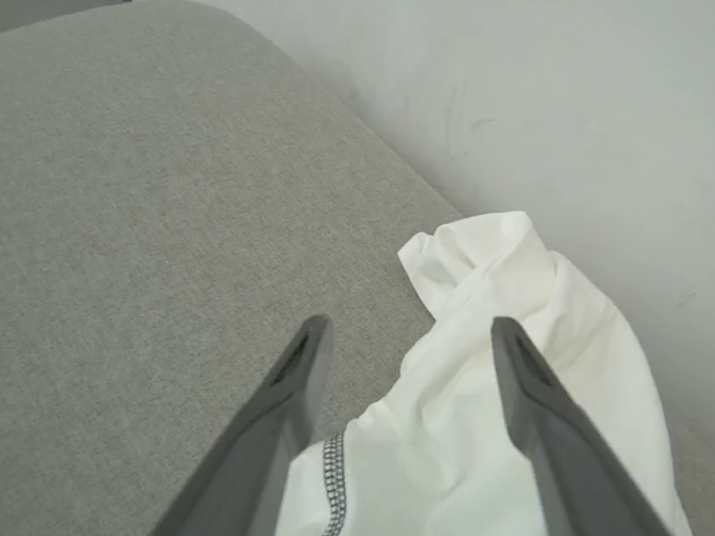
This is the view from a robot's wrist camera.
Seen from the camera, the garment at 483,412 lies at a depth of 17.3 centimeters.
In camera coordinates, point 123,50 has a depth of 35.9 centimeters.
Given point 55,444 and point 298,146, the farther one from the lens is point 298,146.
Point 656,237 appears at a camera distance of 27.4 centimeters.
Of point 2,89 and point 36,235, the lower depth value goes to point 36,235.
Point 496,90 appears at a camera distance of 32.3 centimeters.
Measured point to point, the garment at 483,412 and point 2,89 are 38.3 centimeters apart.
